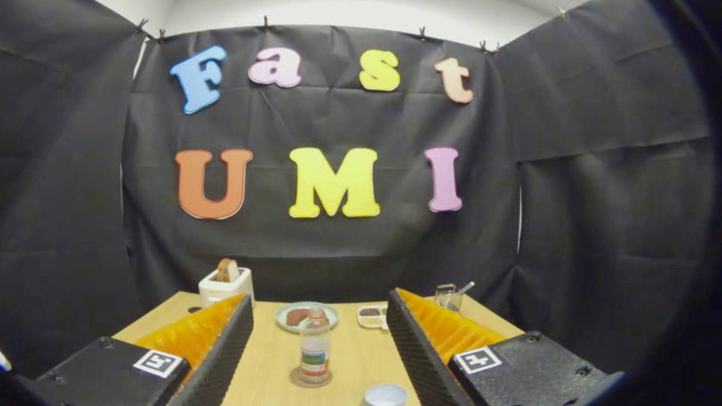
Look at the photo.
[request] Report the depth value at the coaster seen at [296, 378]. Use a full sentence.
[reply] The distance from the camera to the coaster seen at [296, 378] comes out to 46.9 centimeters.
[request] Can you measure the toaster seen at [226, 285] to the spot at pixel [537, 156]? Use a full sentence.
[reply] The segment joining the toaster seen at [226, 285] and the spot at pixel [537, 156] has a length of 135.7 centimeters.
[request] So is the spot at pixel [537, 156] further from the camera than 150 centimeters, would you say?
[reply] nope
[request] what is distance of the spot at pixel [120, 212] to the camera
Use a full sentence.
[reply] In this image, the depth of the spot at pixel [120, 212] is roughly 76.9 centimeters.
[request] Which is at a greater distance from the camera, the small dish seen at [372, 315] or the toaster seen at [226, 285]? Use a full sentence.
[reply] Ranking the small dish seen at [372, 315] and the toaster seen at [226, 285] by depth, the farther comes out as the small dish.
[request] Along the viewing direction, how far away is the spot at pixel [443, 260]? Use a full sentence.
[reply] The depth of the spot at pixel [443, 260] is 110.2 centimeters.
